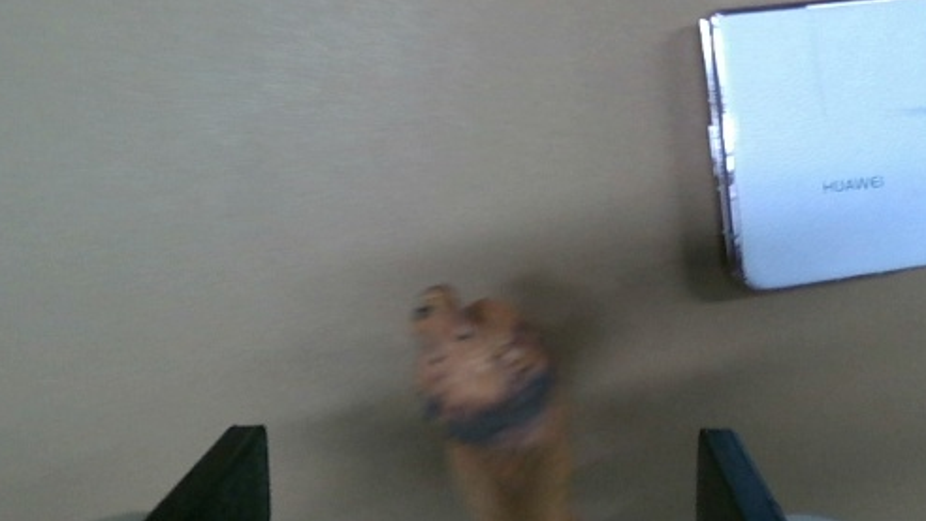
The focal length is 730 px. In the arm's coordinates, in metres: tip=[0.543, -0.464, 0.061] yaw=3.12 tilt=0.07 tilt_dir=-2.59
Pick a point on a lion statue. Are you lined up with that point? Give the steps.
Lion statue: at (497, 465)
Spot straight below the gripper: (485, 417)
Offset right in the picture ≈ 0.002 m
Offset up in the picture ≈ -0.016 m
Picture right, in the arm's axes = (cos(yaw), sin(yaw)) = (cos(3.12), sin(3.12)) = (-1.000, 0.022)
Picture up, in the arm's axes = (-sin(yaw), cos(yaw)) = (-0.022, -1.000)
Move = offset right * picture right + offset up * picture up = 0.002 * (-1.000, 0.022) + (-0.016) * (-0.022, -1.000) = (-0.002, 0.016) m
New position = tip + move = (0.543, -0.464) + (-0.002, 0.016) = (0.541, -0.448) m
Length of the move = sqrt((-0.002)^2 + 0.016^2) = 0.016 m
Lined up (within 0.02 m)? 0.016 < 0.02, so yes
